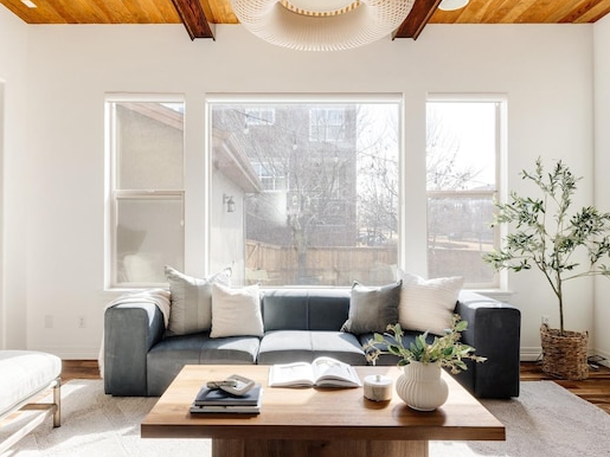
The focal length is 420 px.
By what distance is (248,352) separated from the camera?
9.23 feet

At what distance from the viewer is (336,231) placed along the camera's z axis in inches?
153

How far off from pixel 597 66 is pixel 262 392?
13.0 ft

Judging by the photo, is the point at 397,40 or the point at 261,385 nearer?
the point at 261,385

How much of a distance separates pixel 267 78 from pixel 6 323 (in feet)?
9.93

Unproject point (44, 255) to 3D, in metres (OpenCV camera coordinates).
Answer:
(-2.32, 0.24, 3.82)

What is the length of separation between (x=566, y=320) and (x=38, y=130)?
504 centimetres

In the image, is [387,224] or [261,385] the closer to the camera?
[261,385]

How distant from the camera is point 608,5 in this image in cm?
343

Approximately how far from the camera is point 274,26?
1957mm

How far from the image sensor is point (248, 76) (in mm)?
3755

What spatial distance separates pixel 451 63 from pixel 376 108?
77cm

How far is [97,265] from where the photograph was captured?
3.81 m

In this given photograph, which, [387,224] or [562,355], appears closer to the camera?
[562,355]

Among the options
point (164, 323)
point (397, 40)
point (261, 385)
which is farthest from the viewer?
point (397, 40)

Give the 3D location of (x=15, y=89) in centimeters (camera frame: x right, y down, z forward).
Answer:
(-248, -120, 366)

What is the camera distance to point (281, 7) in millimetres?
1960

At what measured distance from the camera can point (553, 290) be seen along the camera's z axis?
3.67 m

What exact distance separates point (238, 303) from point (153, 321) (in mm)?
591

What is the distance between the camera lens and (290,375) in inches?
85.0

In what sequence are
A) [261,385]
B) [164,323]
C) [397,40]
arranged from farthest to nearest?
1. [397,40]
2. [164,323]
3. [261,385]

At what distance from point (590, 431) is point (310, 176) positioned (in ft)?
8.86

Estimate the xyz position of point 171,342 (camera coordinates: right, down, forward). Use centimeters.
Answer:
(-92, 78, 293)
